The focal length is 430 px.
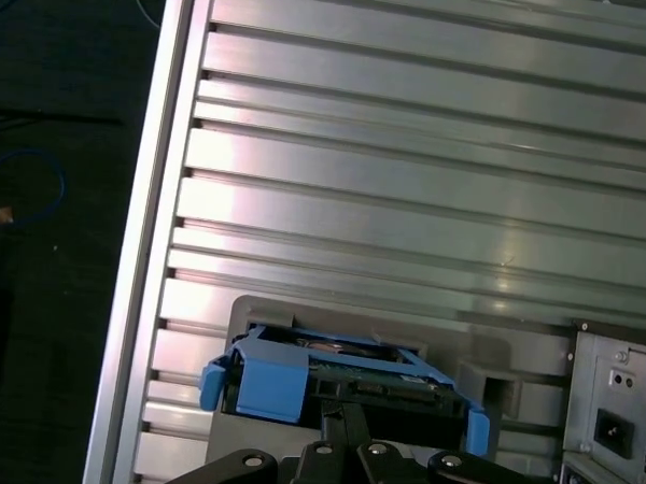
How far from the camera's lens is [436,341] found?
32.6 cm

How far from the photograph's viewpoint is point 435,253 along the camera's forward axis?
33.6cm

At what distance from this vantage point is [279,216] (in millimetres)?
333

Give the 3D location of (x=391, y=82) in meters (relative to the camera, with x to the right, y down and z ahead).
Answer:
(0.055, -0.128, 0.343)

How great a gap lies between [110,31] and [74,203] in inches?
19.03

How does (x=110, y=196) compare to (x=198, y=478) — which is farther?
(x=110, y=196)

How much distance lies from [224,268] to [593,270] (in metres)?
0.294

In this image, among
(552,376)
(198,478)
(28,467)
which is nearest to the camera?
(198,478)

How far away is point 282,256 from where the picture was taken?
1.087ft

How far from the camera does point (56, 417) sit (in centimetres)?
108.3

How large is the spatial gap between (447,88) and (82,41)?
1193 millimetres

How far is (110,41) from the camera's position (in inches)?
45.67

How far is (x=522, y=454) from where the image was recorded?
0.328 m

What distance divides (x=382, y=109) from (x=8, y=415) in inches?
50.07

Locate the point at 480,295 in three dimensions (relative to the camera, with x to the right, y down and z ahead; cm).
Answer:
(12.4, 4.2, 33.5)

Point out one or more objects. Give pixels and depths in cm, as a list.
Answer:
- worktop (403, 148): 34.0 cm
- disk (285, 374): 16.9 cm
- fixture (480, 374): 28.6 cm

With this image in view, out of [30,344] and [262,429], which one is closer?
[262,429]

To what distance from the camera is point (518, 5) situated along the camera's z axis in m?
0.350
